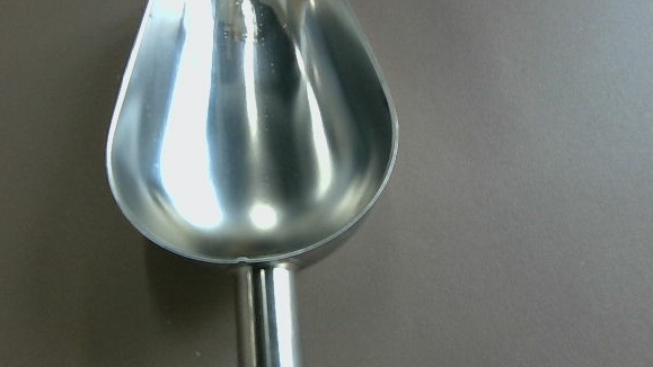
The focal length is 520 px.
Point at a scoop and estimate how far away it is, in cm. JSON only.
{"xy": [253, 142], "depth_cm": 19.9}
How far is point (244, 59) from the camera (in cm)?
21.2
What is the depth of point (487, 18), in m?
0.232
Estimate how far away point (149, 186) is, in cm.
17.7
